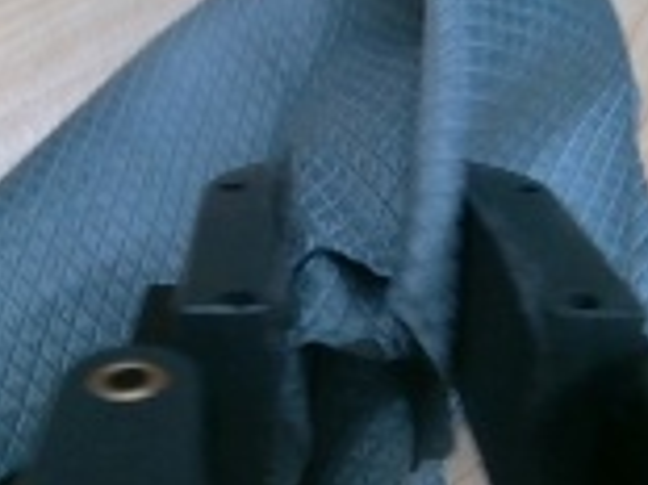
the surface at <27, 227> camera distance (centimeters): 11
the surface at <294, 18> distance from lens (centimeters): 14
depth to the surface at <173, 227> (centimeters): 12
